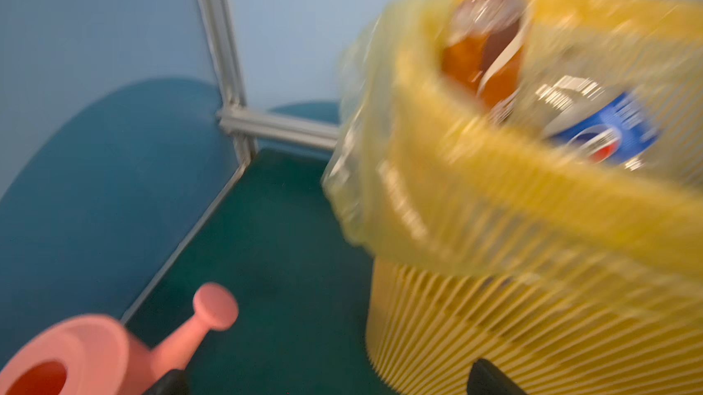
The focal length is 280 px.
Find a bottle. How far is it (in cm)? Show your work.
Pixel: (487, 27)
Edges: (444, 47), (521, 58)
Size in pixels = sqrt((521 - 444)^2 + (58 - 47)^2) = 78 px
True size: about 5.3 cm
Depth = focal length * true size / size in pixels = 280 * 5.3 / 78 = 19.0 cm
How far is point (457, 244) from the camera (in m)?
0.110
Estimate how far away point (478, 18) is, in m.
0.188
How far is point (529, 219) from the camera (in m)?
0.089
